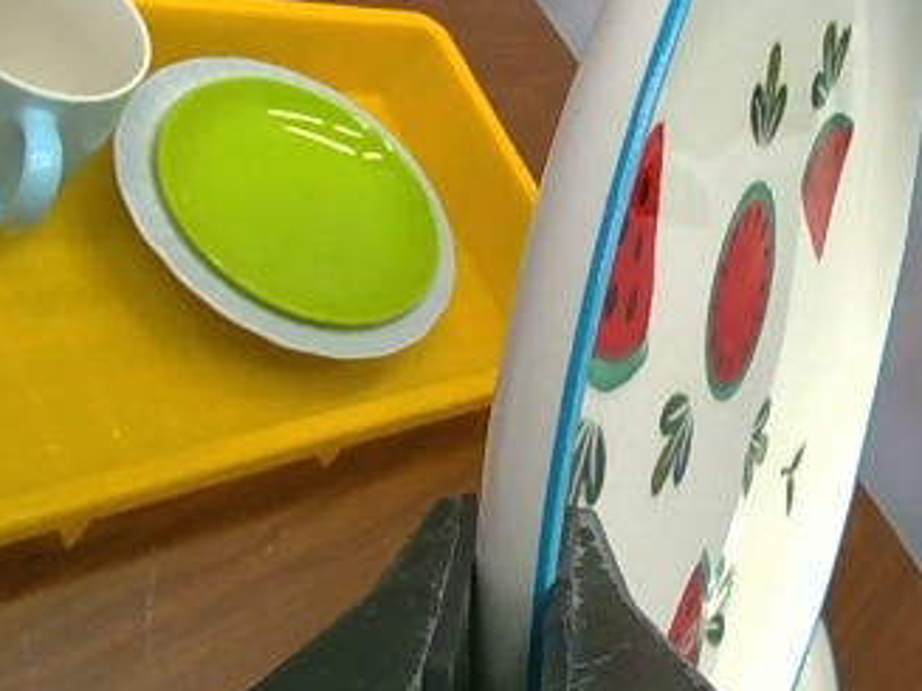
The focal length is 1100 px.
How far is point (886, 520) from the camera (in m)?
0.818
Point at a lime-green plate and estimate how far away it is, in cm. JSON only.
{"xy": [300, 201], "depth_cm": 55.5}
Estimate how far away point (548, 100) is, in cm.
82.5
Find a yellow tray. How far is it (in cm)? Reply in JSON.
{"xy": [43, 384], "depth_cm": 45.2}
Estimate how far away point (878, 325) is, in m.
0.284
